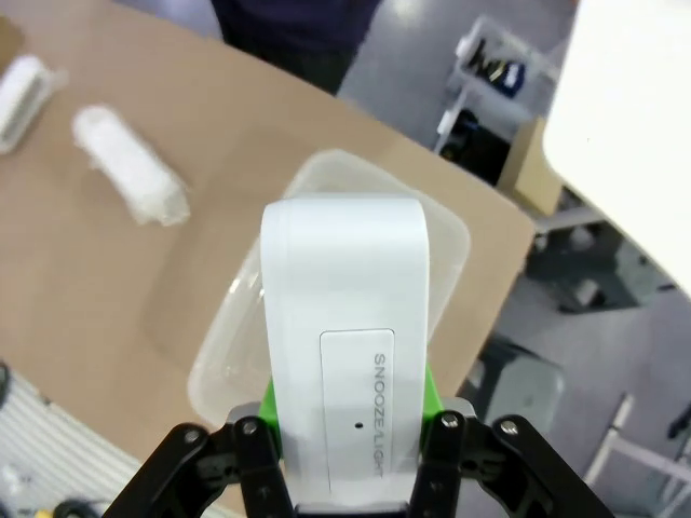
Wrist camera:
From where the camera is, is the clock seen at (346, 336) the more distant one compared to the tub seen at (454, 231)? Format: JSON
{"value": false}

